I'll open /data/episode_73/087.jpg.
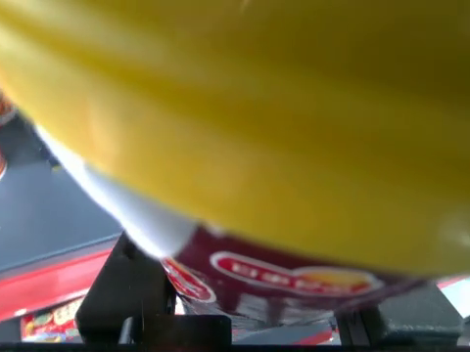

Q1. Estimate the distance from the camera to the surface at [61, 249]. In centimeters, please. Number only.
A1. 29.1

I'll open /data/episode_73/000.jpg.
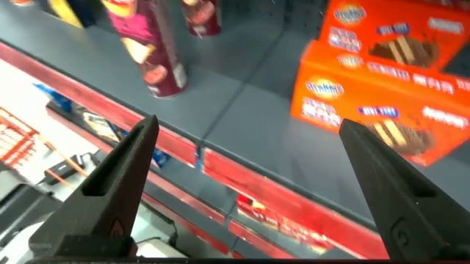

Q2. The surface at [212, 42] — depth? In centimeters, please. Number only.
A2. 44.4

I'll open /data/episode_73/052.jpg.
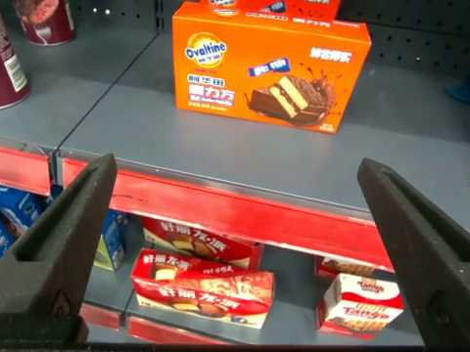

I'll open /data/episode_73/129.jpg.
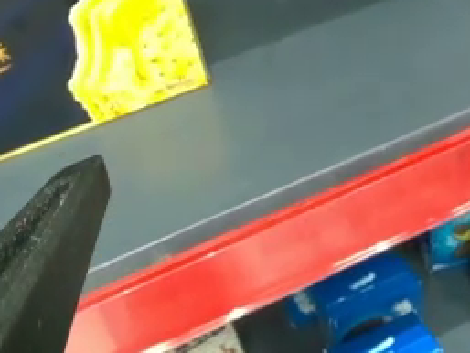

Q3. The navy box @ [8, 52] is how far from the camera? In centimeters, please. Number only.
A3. 30.9

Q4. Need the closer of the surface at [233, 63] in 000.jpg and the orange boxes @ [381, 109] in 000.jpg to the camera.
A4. orange boxes @ [381, 109] in 000.jpg

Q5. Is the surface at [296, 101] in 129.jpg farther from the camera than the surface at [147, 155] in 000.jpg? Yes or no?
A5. Yes

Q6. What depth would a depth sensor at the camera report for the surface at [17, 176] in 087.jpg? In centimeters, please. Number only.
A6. 34.0

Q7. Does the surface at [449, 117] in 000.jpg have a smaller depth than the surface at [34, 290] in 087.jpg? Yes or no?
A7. Yes

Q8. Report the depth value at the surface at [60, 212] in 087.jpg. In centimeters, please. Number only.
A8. 31.5

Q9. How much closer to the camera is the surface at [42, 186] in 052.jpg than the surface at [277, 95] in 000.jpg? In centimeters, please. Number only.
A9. 6.4

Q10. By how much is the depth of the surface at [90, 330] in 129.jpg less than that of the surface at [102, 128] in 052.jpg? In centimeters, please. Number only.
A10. 5.3

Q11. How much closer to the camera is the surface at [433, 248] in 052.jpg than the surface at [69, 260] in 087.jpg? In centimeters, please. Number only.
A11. 20.3

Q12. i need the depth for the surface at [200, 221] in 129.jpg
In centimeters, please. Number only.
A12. 28.0

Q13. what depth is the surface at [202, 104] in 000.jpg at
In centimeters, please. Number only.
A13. 36.8

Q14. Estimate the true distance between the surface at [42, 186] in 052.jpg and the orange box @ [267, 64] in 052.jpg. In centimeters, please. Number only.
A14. 25.1

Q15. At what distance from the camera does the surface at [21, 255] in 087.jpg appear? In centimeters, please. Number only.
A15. 28.6

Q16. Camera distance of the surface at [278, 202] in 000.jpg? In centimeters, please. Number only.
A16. 30.7

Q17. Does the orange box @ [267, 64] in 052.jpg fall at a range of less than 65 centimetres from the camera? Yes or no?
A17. Yes

